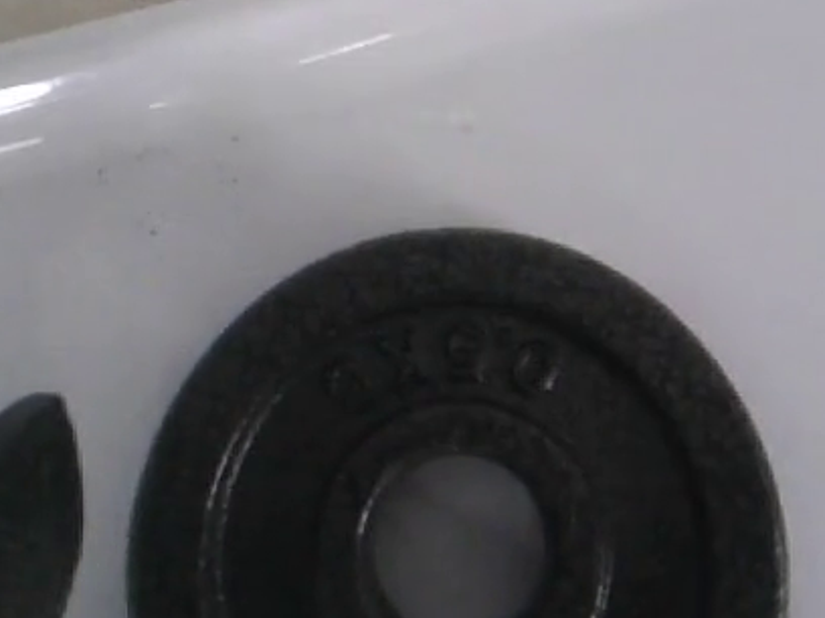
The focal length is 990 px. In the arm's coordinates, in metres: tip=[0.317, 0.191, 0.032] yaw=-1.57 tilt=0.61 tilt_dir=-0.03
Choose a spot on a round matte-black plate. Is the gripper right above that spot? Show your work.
Round matte-black plate: pixel (646, 433)
Where the gripper would land: (474, 462)
Offset right in the picture ≈ 0.025 m
Offset up in the picture ≈ 0.005 m
Picture right, in the arm's axes = (cos(yaw), sin(yaw)) = (cos(-1.57), sin(-1.57)) = (0.001, -1.000)
Picture up, in the arm's axes = (-sin(yaw), cos(yaw)) = (1.000, 0.001)
Move = offset right × picture right + offset up × picture up = 0.025 × (0.001, -1.000) + 0.005 × (1.000, 0.001) = (0.005, -0.025) m
Goal = tip + move = (0.317, 0.191) + (0.005, -0.025) = (0.322, 0.166) m
Length of the move = √(0.005² + (-0.025)²) = 0.025 m
Lined up (within 0.02 m)? 0.025 ≥ 0.02, so no
